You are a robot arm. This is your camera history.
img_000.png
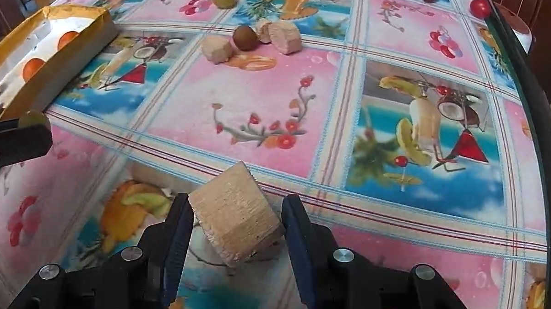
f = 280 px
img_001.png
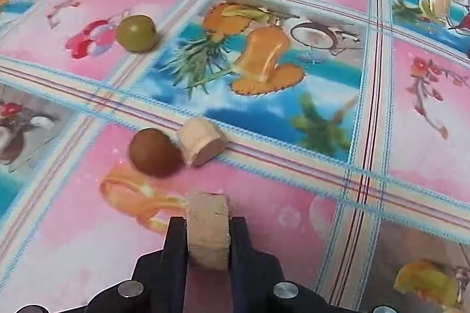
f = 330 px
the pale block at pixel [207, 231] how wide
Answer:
~1.4 centimeters
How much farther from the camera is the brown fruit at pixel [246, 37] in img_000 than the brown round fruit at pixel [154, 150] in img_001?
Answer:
9.7 centimeters
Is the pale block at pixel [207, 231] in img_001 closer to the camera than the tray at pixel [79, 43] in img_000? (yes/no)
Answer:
yes
